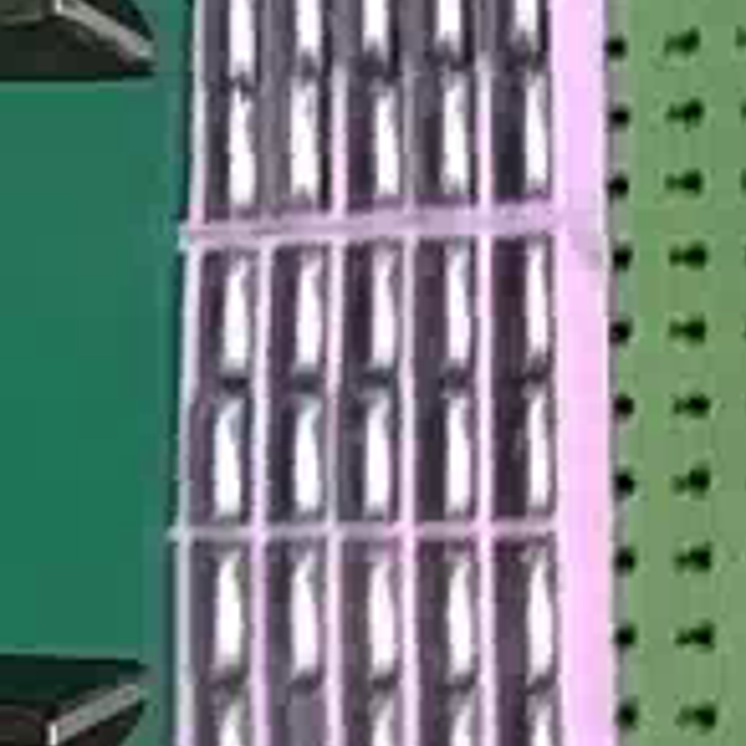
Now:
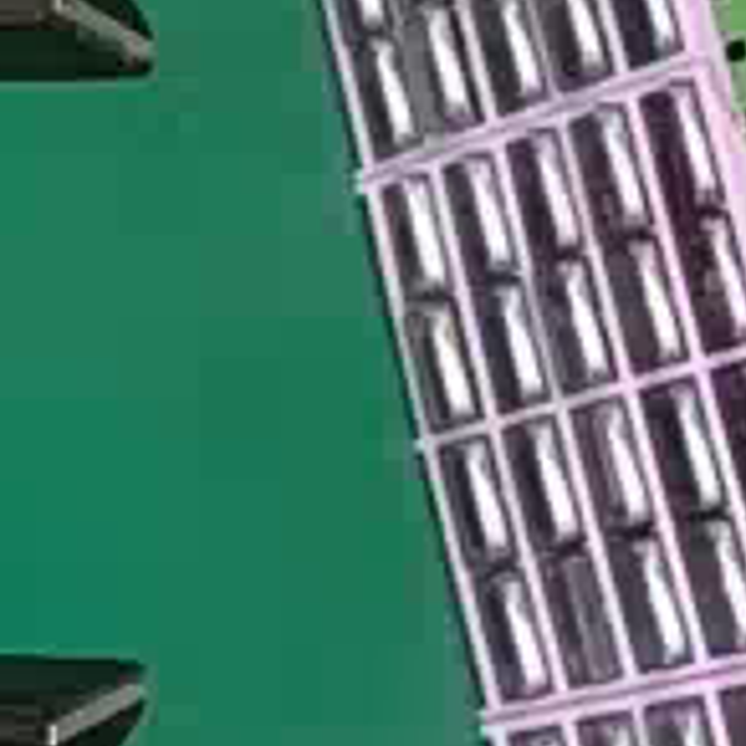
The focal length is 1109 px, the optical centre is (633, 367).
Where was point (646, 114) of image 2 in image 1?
[496, 258]
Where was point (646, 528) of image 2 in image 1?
[388, 681]
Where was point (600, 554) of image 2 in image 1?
[335, 696]
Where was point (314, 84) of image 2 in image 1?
[163, 113]
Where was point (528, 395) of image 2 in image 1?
[301, 513]
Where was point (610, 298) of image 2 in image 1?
[411, 436]
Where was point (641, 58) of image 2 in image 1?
[506, 195]
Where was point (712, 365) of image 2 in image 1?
[496, 532]
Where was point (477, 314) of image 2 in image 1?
[270, 413]
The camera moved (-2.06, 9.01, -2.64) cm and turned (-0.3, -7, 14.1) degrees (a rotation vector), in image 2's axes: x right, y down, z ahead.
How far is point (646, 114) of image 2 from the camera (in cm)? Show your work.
Match in image 1: (496, 258)
Lens distortion: small
With the camera's turn undone = (496, 258) rotated by (0.3, 7, -14.1) degrees = (608, 273)
Parallax in y = 273 - 114 = 159 px
Pixels from centre = 273 - 367 = -94 px
Depth = (focal length * move down - pixels from centre * move ahead) / parallax = (1109 * 9.01 - (-94) * (-2.64)) / 159 = (9992.09 - 248.16) / 159 = 9743.93 / 159 = 61.3 cm
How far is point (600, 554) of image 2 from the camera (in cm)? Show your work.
Match in image 1: (335, 696)
Lens distortion: small
With the camera's turn undone = (335, 696) rotated by (0.3, 7, -14.1) degrees = (561, 728)
Parallax in y = 728 - 554 = 174 px
Pixels from centre = 728 - 367 = 361 px
Depth = (focal length * move down - pixels from centre * move ahead) / parallax = (1109 * 9.01 - 361 * (-2.64)) / 174 = (9992.09 - (-953.04)) / 174 = 10945.13 / 174 = 62.9 cm
